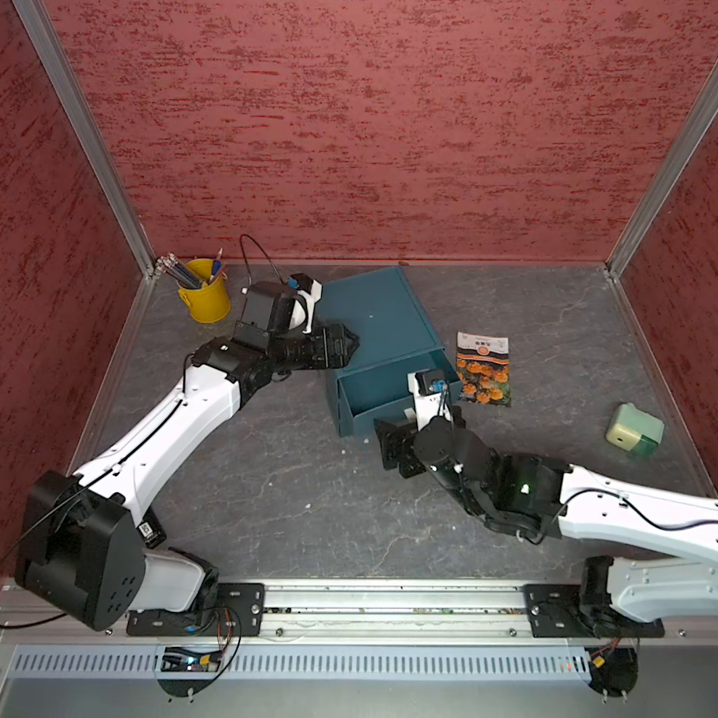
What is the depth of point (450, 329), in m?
1.106
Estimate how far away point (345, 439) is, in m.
0.937
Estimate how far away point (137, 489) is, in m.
0.443
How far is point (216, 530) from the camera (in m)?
0.832
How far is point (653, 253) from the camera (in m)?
1.137
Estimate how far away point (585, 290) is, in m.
1.187
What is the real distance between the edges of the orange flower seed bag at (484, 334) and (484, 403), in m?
0.162
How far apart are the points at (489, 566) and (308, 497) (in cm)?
32.2
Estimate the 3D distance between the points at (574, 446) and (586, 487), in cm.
46.1
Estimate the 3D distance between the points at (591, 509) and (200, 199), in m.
0.981
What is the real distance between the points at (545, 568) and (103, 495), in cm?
69.7
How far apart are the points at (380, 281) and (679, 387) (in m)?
0.692
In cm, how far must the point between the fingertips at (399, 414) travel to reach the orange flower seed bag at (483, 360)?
36.5
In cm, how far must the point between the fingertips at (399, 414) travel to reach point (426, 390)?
13.5
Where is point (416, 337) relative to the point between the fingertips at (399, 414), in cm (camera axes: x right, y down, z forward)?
3.2, -11.4, 6.5
